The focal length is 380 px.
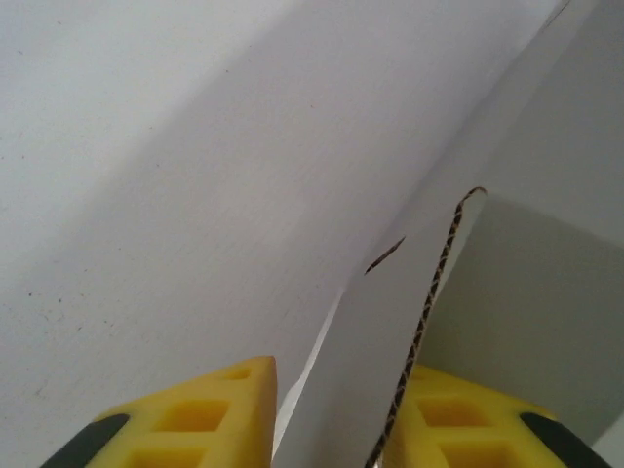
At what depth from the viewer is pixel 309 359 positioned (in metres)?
0.154

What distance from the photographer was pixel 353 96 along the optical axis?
0.186 metres

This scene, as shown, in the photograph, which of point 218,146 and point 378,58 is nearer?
point 218,146

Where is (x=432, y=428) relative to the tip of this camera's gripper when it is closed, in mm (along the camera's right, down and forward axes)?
(17, -4, -34)

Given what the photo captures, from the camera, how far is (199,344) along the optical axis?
143mm

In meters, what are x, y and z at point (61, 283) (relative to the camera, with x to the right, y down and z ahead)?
(-0.087, 0.017, 0.133)

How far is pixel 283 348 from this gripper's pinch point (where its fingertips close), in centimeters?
6.1

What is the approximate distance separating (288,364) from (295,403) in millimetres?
15

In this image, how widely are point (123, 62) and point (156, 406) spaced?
14.3 centimetres

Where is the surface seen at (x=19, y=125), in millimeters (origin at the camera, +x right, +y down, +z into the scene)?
(-107, -40, 139)

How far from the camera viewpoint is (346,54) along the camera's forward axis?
0.190 m

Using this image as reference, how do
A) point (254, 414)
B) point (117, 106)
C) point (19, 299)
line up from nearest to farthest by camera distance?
point (254, 414), point (19, 299), point (117, 106)

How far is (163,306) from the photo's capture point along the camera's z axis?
142 millimetres

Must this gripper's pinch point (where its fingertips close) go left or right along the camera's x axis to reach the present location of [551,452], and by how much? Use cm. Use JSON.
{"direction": "right", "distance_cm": 3.2}

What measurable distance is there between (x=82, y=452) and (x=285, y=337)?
10.1cm

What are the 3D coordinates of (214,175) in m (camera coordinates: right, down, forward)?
(-0.039, -0.024, 0.158)

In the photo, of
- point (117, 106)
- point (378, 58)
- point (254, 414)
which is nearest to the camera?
point (254, 414)

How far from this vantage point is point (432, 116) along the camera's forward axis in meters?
0.198

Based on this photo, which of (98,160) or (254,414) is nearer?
(254,414)

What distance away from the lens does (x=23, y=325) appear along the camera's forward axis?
0.419ft

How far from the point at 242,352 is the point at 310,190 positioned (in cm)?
7.3

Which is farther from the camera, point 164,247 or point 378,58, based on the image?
point 378,58

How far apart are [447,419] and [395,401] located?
1.8 cm

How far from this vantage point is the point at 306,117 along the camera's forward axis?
0.176 m

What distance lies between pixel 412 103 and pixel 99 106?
145 mm

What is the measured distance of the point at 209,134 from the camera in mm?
160

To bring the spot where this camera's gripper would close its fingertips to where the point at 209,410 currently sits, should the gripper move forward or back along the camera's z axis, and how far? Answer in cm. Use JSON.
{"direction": "back", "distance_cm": 2.1}
